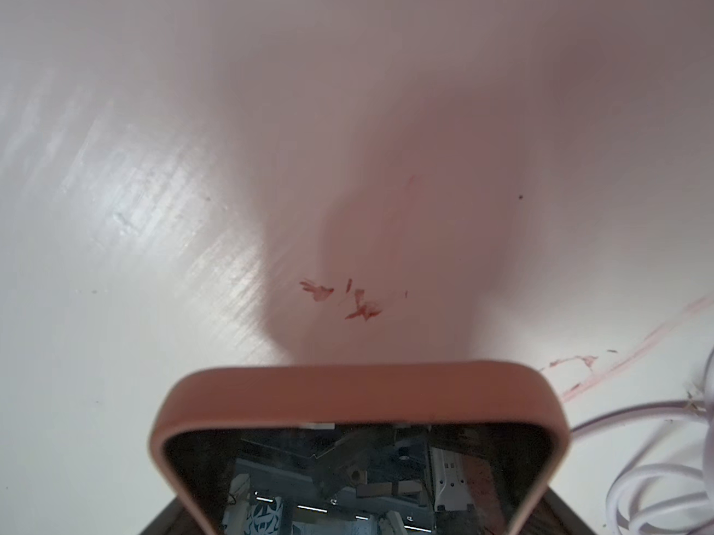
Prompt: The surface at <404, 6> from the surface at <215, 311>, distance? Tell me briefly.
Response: As the crow flies, the surface at <404, 6> to the surface at <215, 311> is 3.5 in.

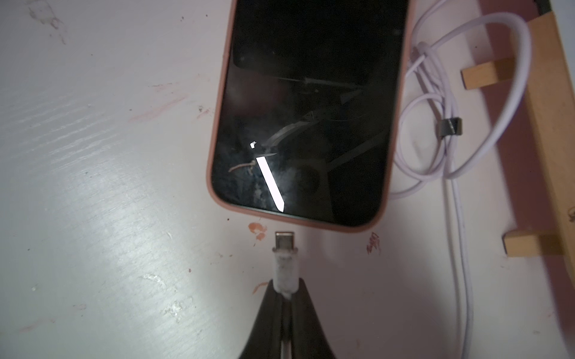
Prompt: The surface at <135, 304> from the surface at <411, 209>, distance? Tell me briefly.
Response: As the crow flies, the surface at <135, 304> to the surface at <411, 209> is 8.1 in.

